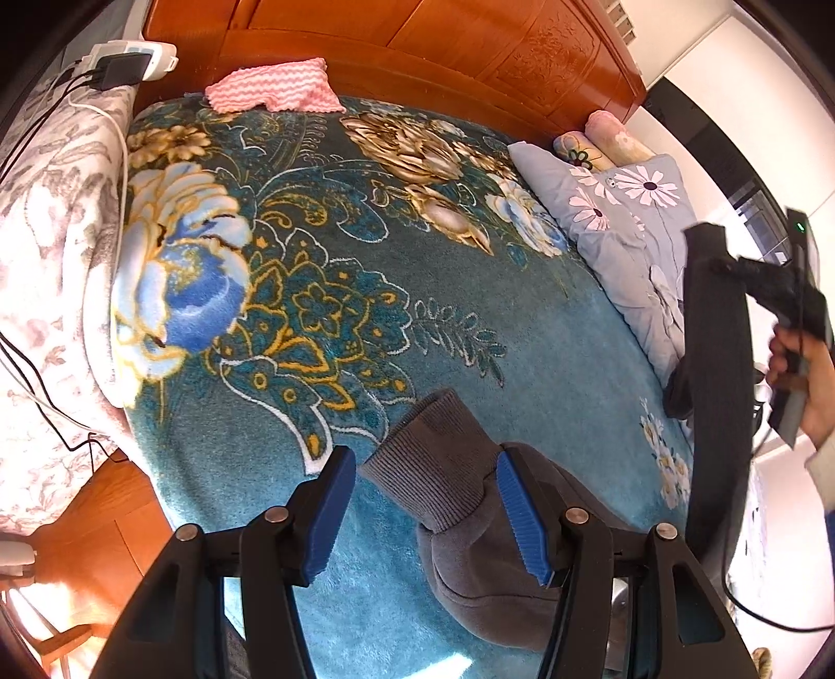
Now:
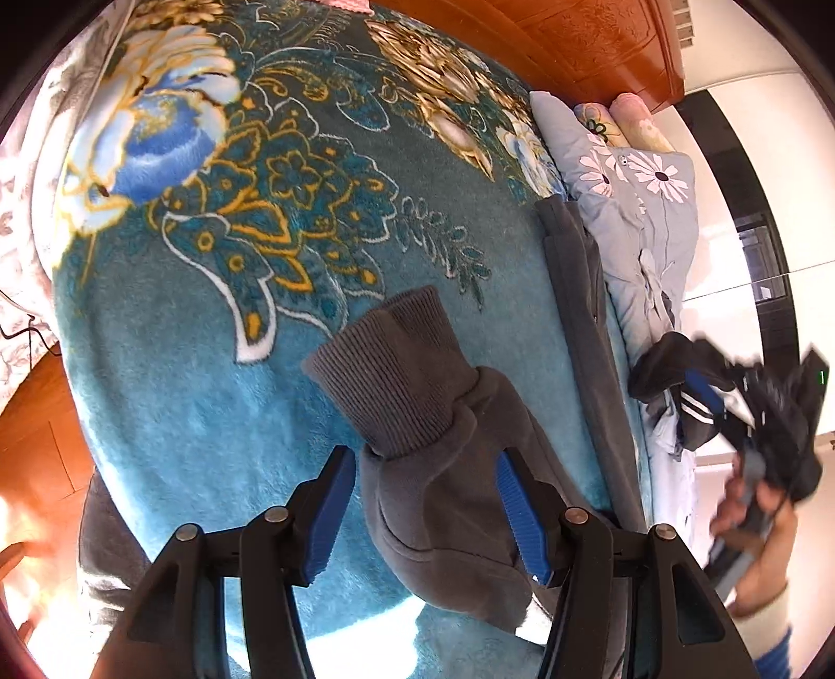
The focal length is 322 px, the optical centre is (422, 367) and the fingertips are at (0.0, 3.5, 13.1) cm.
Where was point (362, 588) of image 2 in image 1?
[431, 637]
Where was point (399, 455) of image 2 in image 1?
[444, 530]
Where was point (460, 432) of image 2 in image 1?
[490, 504]
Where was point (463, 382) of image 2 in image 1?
[489, 461]
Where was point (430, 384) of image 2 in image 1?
[461, 469]
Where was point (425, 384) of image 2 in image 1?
[456, 471]
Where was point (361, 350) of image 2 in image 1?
[403, 452]
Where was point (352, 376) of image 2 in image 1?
[399, 472]
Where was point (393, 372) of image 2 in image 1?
[428, 470]
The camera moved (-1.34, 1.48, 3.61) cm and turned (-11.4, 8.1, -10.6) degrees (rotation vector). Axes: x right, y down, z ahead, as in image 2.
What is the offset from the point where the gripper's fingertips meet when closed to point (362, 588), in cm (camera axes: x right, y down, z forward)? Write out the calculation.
Same point in image 1: (431, 637)
Lens distortion: too large to triangulate
Estimated depth: about 13.8 cm
Right of the camera: about -3.2 cm
Down from the camera: about 11.7 cm
From the fingertips = (right, down, depth) - fingertips = (-3.2, 11.7, 13.8) - (0.0, 3.5, 13.1) = (-3.2, 8.2, 0.7) cm
If I closed now, would that point be between the fingertips? no
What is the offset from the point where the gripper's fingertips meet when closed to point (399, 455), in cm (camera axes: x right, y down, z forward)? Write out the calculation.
Same point in image 1: (444, 530)
Lens distortion: small
Corrected for the turn = (444, 530) rotated by (11.4, -8.1, 10.6) degrees = (376, 454)
Shift in x = 376 - 399 = -23 px
Pixels from centre = 376 - 422 = -46 px
Depth = (focal length * move right - pixels from centre * move ahead) / shift = (322 * (-1.34) - (-46) * 3.61) / (-23) = (-431.48 - (-166.06)) / (-23) = -265.42 / (-23) = 11.5 cm
Right of the camera: about -0.9 cm
Down from the camera: about 3.3 cm
From the fingertips = (right, down, depth) - fingertips = (-0.9, 3.3, 11.5) - (0.0, 3.5, 13.1) = (-0.9, -0.2, -1.6) cm
If I closed now, would that point be between the fingertips? yes
